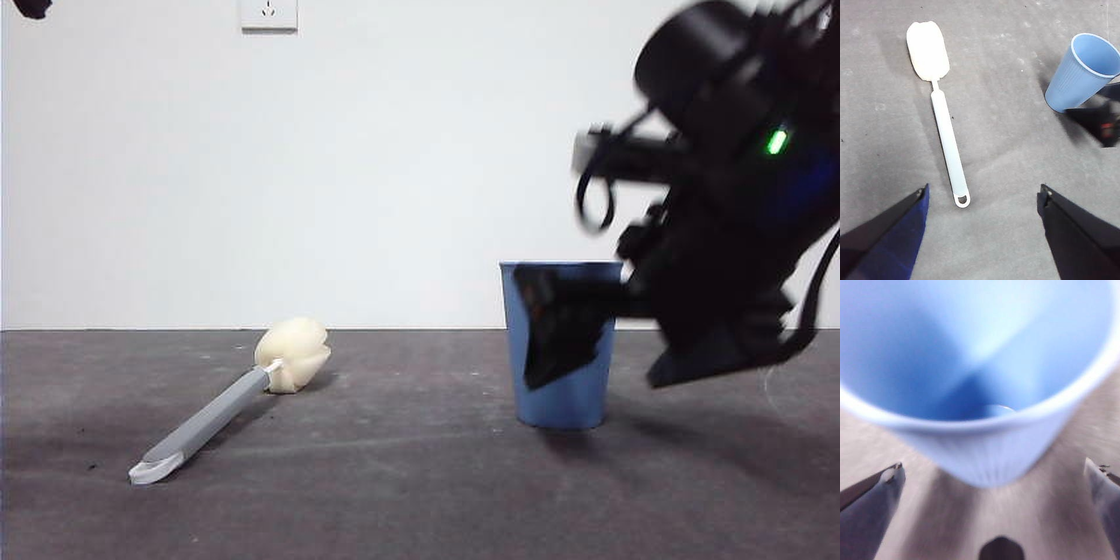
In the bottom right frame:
[request] Which is at a greater distance from the camera, the cup at pixel (981,396) or the point at (895,329)? Answer in JSON.
[reply] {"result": "cup at pixel (981,396)"}
[request] How far away from the viewer does the point at (888,357) sit? Give it in centimeters. Answer in JSON.
[reply] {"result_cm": 10}
[request] Straight-line distance, the point at (847,325) to the point at (1054,308)? Give it in centimeters. Answer in JSON.
[reply] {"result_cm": 7}
[request] Please report the distance between the lens and the point at (847,325). Give it in centimeters. Answer in JSON.
[reply] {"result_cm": 8}
[request] What's the spatial distance between the point at (1018,399) and the point at (895,329)? Give it in centimeters. Answer in JSON.
[reply] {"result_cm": 8}
